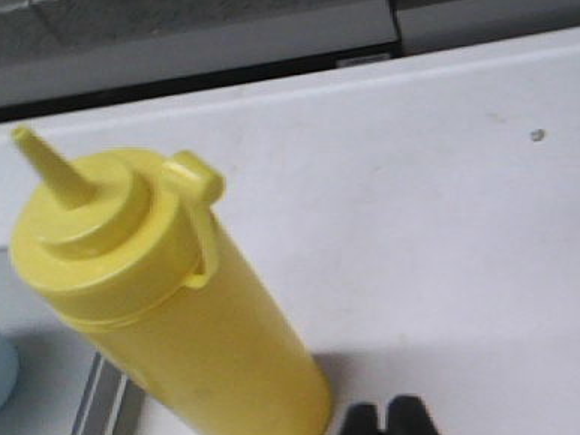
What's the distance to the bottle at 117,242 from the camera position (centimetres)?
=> 22 centimetres
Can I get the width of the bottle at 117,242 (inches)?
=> 2 inches
